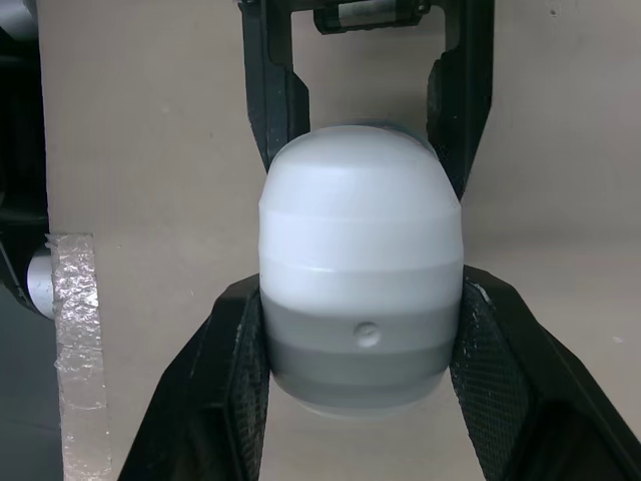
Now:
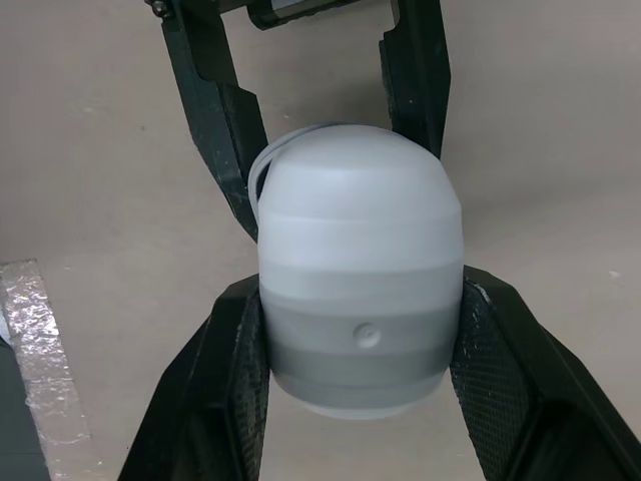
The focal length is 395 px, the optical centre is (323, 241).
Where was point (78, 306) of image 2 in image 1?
[120, 283]
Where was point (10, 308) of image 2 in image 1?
[59, 274]
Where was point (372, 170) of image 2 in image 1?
moved
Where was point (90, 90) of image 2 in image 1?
[171, 92]
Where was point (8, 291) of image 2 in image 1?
[61, 258]
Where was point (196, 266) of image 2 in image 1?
[236, 264]
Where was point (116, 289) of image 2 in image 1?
[158, 273]
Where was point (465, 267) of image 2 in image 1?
on the gripper
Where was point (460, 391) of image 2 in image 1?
on the gripper
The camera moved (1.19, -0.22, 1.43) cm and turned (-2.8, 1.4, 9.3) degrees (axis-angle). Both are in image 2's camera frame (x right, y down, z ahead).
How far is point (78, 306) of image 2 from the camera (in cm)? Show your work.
Same point in image 1: (120, 283)
Lens distortion: small
With the camera's turn undone = (120, 283) rotated by (2.8, -1.4, -9.3) degrees = (117, 297)
Shift in x = 117 - 78 = 39 px
Pixels from centre = 117 - 323 = -206 px
Depth = (focal length * move right - pixels from centre * move ahead) / shift = (395 * 1.19 - (-206) * 1.43) / 39 = (470.05 - (-294.58)) / 39 = 764.63 / 39 = 19.6 cm
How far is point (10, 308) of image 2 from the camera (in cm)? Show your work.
Same point in image 1: (59, 274)
Lens distortion: small
With the camera's turn undone = (59, 274) rotated by (2.8, -1.4, -9.3) degrees = (54, 299)
Shift in x = 54 - 10 = 44 px
Pixels from centre = 54 - 323 = -269 px
Depth = (focal length * move right - pixels from centre * move ahead) / shift = (395 * 1.19 - (-269) * 1.43) / 44 = (470.05 - (-384.67)) / 44 = 854.72 / 44 = 19.4 cm
